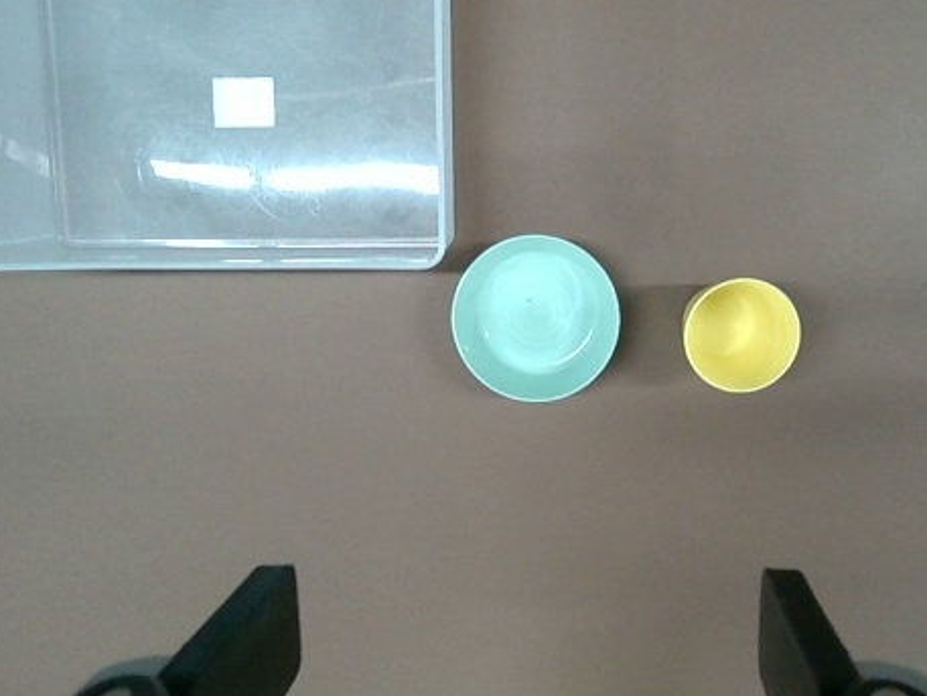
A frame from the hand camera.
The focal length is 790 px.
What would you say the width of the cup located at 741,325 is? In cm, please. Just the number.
8.1

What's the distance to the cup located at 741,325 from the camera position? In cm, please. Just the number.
57.9

